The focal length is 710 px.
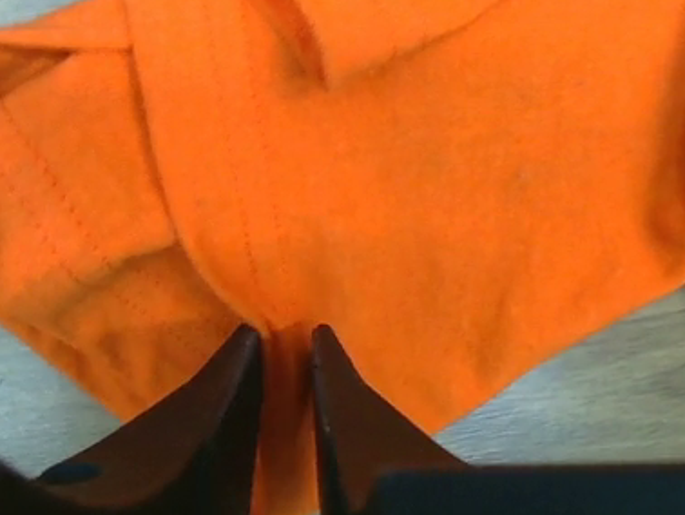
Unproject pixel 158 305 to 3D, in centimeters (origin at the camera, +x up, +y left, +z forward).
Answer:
(-1.0, 3.8, 14.6)

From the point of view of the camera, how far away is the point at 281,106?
14.1cm

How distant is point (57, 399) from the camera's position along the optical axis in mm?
154

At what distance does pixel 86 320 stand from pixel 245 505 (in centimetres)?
5.2

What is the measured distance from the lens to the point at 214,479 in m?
0.083

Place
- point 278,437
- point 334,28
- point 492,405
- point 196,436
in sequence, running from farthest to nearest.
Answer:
point 492,405, point 278,437, point 334,28, point 196,436

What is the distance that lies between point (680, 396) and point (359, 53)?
0.124 metres

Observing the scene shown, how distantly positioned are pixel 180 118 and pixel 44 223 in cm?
3.2

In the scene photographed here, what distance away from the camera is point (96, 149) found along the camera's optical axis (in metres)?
0.132

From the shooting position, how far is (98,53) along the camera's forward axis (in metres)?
0.133

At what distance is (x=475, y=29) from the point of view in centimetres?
14.7

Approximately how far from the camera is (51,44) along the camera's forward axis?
128 mm

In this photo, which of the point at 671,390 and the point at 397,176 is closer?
the point at 397,176

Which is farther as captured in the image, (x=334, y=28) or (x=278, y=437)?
(x=278, y=437)

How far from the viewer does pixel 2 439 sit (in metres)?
0.153

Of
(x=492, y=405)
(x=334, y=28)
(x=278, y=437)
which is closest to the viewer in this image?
(x=334, y=28)

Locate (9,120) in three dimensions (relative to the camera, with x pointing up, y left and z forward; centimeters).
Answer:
(2.5, 6.1, 12.6)

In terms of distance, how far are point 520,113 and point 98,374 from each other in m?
0.106

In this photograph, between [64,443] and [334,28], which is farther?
[64,443]

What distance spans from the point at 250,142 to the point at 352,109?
2.2 centimetres

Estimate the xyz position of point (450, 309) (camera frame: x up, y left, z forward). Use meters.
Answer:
(-0.011, -0.024, 0.159)

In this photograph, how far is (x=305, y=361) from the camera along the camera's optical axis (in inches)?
5.95
